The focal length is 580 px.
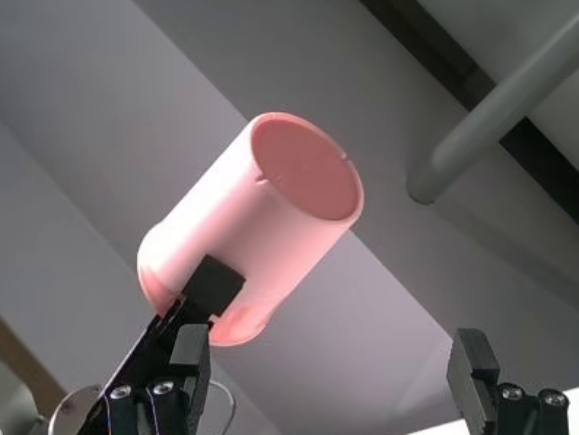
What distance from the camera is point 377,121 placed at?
82.2 centimetres

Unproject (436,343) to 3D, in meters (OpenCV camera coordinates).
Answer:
(0.178, 0.153, 0.683)

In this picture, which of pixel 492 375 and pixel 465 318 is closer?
pixel 492 375

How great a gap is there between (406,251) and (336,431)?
38.8 centimetres

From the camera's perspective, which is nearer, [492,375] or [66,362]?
[492,375]

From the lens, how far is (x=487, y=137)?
0.673m

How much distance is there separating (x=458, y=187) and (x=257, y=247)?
2.177 feet

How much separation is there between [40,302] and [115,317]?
135mm

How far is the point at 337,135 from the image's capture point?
2.523 ft

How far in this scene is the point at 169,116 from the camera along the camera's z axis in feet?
2.619

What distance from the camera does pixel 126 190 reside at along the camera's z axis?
0.960 meters

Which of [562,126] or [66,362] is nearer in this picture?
[562,126]

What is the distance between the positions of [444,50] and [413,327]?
51.2 centimetres

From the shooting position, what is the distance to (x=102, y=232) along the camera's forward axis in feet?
3.551

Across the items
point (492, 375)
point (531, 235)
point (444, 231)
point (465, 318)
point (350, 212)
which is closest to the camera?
point (492, 375)

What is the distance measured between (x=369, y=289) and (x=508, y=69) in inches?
16.11

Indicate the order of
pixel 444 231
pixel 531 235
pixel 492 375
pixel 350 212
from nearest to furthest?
pixel 492 375, pixel 350 212, pixel 444 231, pixel 531 235

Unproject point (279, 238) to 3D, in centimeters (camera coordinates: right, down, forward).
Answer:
(-0.4, 0.8, 20.7)

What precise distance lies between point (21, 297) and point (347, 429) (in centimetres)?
61.8

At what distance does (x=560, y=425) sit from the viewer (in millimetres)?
134

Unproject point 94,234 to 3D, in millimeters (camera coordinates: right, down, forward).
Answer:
(-365, 33, 1074)

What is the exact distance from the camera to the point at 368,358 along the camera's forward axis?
780 mm

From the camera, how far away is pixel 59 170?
1.068m
